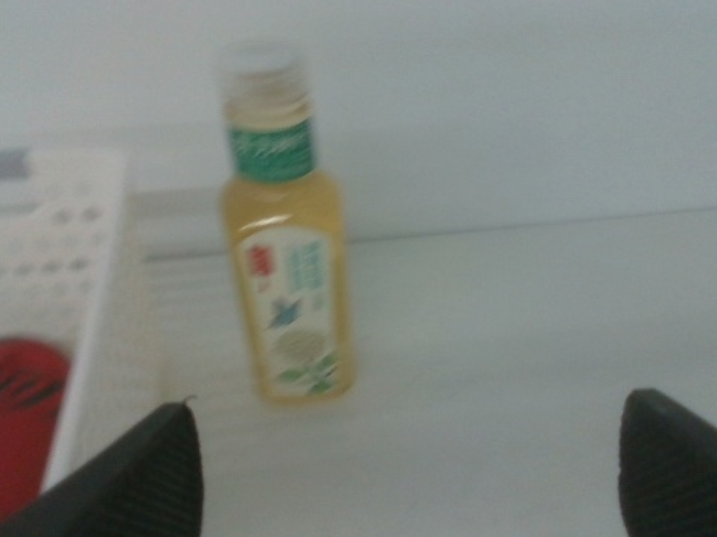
The spot at pixel x=518, y=216 and the yellow tea bottle at x=285, y=257: which one is nearer to the camera? Answer: yellow tea bottle at x=285, y=257
Give the depth of the spot at pixel x=92, y=405 relative to the camera. I need it in centimetres. Number only. Answer: 25.2
Would the spot at pixel x=245, y=487 be more than 28 centimeters from the camera in this shot? Answer: Yes
When you look at this picture and think about how far things are from the camera, which would you say is nearer, the spot at pixel x=148, y=134 or the spot at pixel x=143, y=441? Answer: spot at pixel x=143, y=441
Work out how far the spot at pixel x=655, y=60 is from the camera's viewpoint. I need it in centimetres. Number only. Answer: 48.2
What's the z-distance of the spot at pixel x=704, y=440 from the camera, in centimetres? Number only. Answer: 9.3
From the spot at pixel x=143, y=441, how far is the yellow tea bottle at x=285, y=257, in centimetres? Number only. Answer: 23.3
Could you work out the distance between the spot at pixel x=704, y=440 and the spot at pixel x=92, y=405, in centimetres? Number only. Answer: 21.5
